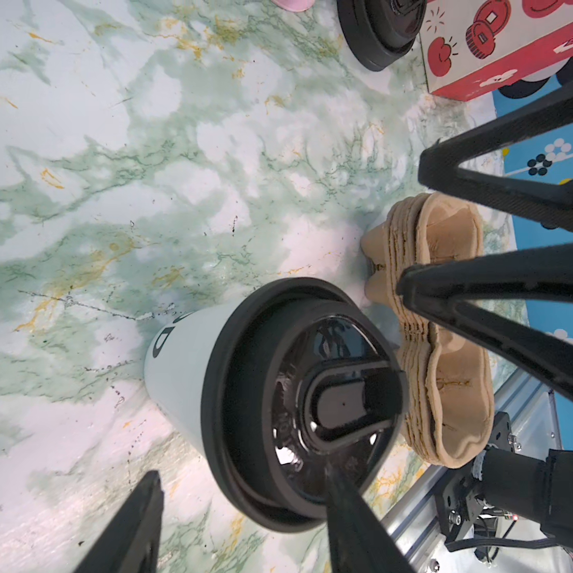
the black lid near 305,387 breadth (inches):
3.1
depth to the black lid near 305,387 (inches):
4.7
